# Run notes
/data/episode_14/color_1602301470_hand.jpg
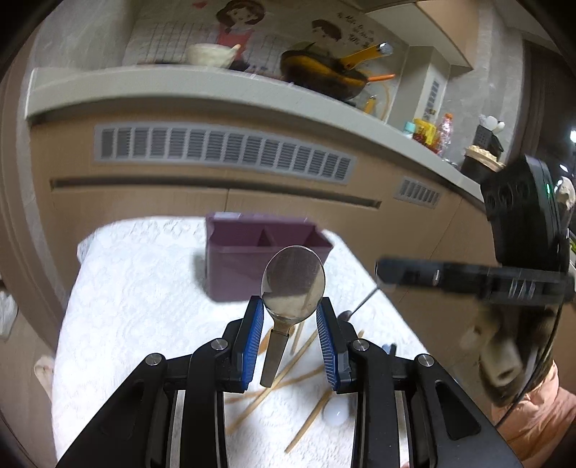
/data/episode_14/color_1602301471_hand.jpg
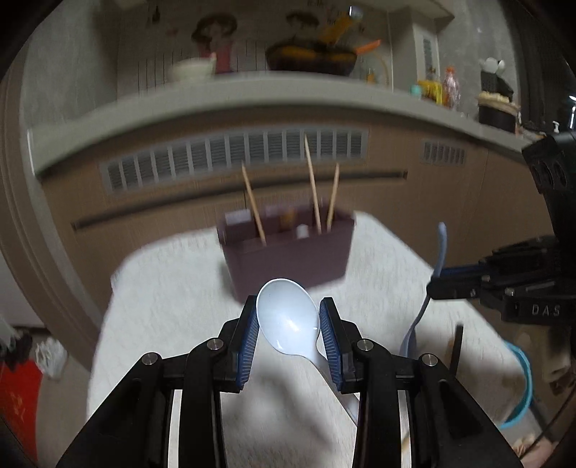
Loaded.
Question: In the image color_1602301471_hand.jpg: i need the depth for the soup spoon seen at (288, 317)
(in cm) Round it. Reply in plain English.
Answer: Depth: 12 cm.

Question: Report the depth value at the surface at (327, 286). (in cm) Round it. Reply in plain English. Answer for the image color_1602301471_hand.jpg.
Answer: I'd say 34 cm.

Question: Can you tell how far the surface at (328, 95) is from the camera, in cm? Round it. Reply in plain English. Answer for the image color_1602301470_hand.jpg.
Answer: 57 cm.

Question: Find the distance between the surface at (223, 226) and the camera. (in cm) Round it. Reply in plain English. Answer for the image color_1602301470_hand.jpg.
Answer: The depth is 32 cm.

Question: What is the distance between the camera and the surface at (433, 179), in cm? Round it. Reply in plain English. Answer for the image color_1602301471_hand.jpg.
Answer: I'd estimate 57 cm.

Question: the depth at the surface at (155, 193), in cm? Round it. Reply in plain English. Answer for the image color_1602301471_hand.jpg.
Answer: I'd estimate 38 cm.

